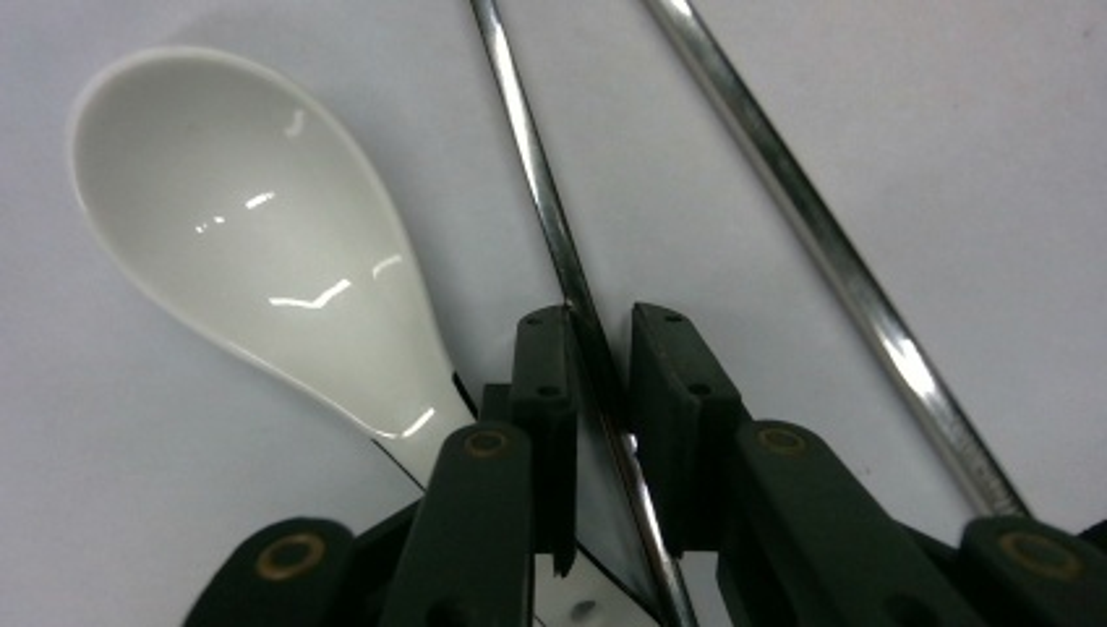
For the white spoon, the width is 0.04 m.
In the real world, the longest dimension of the white spoon is about 0.06 m.
